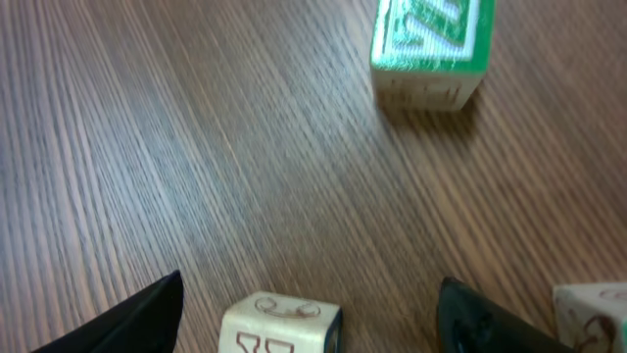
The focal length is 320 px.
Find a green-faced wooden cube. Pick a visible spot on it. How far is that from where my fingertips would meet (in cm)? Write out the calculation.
Where the fingertips would meet: at (309, 292), depth ≈ 9.5 cm
Green-faced wooden cube: at (432, 37), depth ≈ 8.4 cm
Ahead = object depth − fingertip depth = 8.4 − 9.5 = -1.1 cm
Right of the fingertips ≈ 3.3 cm
Down from the fingertips ≈ -7.1 cm
Total distance = √(ahead² + right² + down²) = √((-1.1)² + 3.3² + (-7.1)²) = 7.9 cm
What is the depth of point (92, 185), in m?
0.145
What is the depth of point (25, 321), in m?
0.145
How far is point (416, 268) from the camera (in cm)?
10.7
